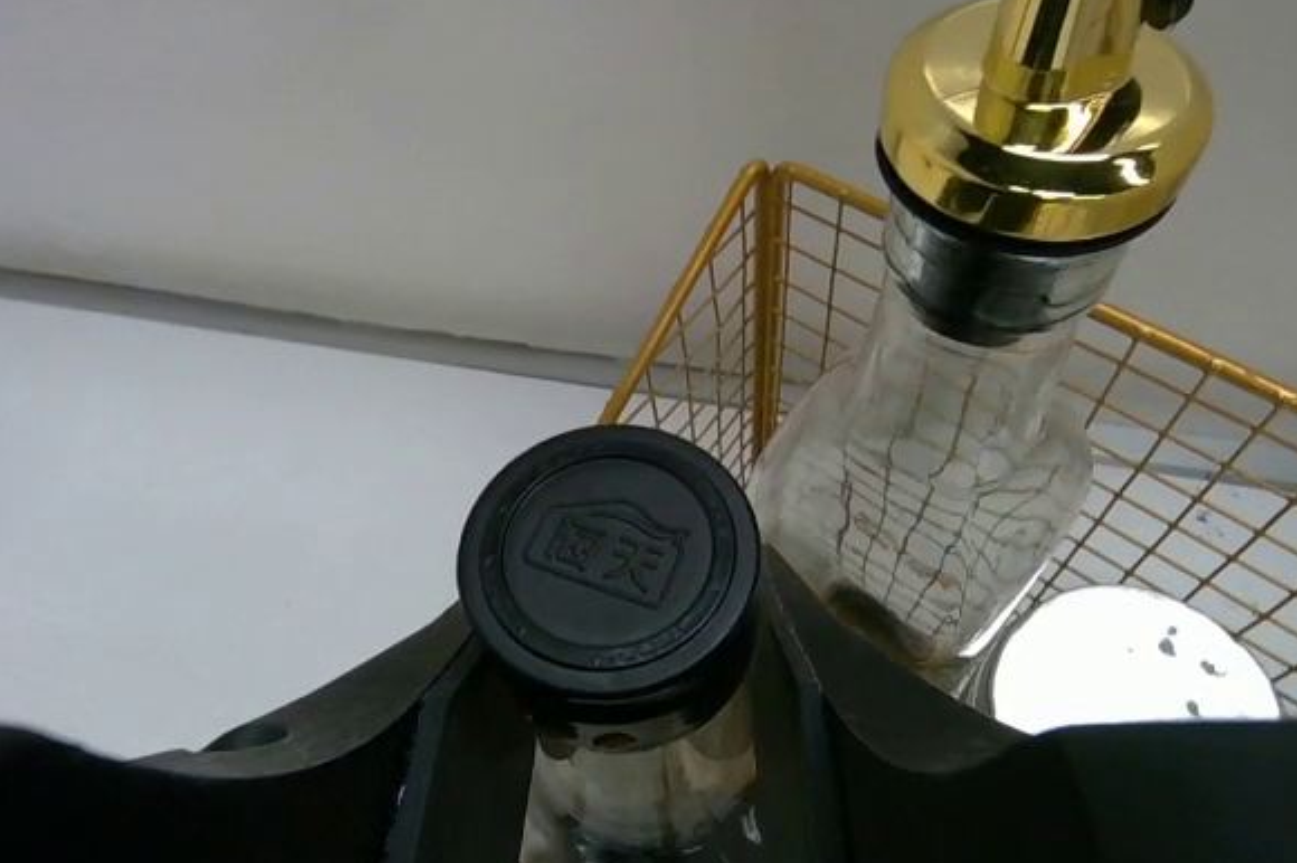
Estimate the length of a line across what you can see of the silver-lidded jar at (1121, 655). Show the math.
True size ≈ 5.5 cm
Opposite edges: (978, 664), (1244, 649)
Size in the image = √((1244 - 978)² + (664 - 649)²) = 266 px
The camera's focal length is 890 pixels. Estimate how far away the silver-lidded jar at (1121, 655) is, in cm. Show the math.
Distance = focal length · true size / size in the image = 890 · 5.5 / 266 = 18.4 cm
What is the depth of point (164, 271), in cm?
51.4
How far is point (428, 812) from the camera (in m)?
0.075
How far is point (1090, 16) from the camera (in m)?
0.087
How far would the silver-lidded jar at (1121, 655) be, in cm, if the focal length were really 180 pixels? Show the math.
Distance = focal length · true size / size in the image = 180 · 5.5 / 266 = 3.7 cm
